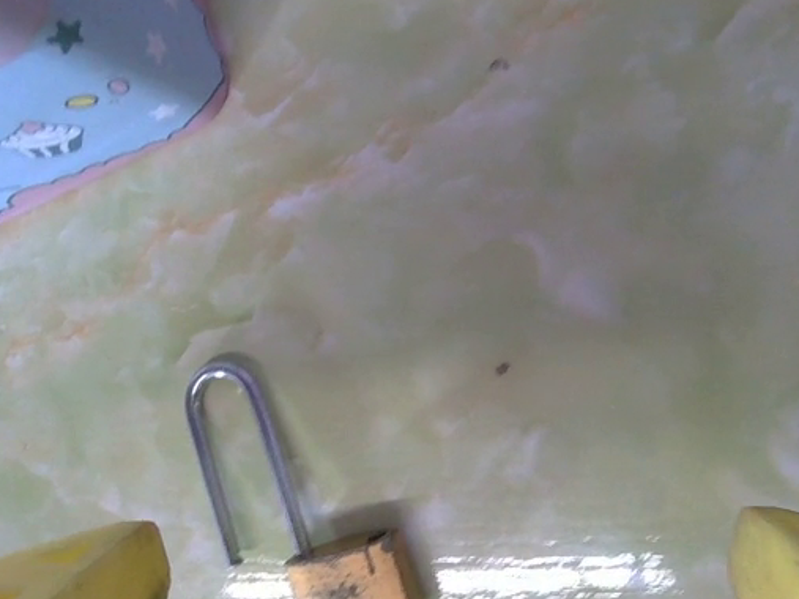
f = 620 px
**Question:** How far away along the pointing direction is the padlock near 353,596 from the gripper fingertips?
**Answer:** 0.034 metres

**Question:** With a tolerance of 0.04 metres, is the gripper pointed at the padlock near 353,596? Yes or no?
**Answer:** no

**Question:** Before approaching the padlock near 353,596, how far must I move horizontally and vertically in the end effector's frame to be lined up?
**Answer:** left 0.021 metres; down 0.052 metres

